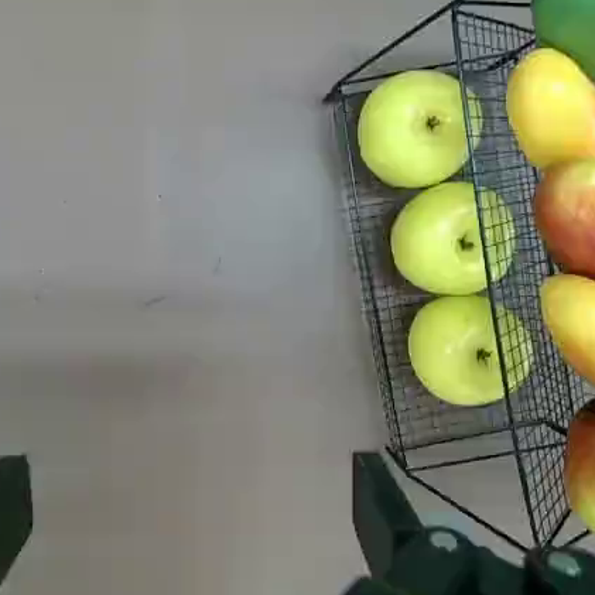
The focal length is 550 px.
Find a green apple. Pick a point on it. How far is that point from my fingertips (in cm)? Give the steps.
Where the fingertips would meet: at (196, 457), depth ≈ 15.6 cm
Green apple: at (411, 129), depth ≈ 48.8 cm
Forward = object depth - fingertip depth = 48.8 - 15.6 = 33.2 cm
Right of the fingertips ≈ 17.4 cm
Down from the fingertips ≈ -17.6 cm
Straight-line distance = sqrt(forward^2 + right^2 + down^2) = sqrt(33.2^2 + 17.4^2 + (-17.6)^2) = 41.4 cm
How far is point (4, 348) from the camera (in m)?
0.595
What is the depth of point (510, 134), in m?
0.572
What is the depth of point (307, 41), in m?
0.582
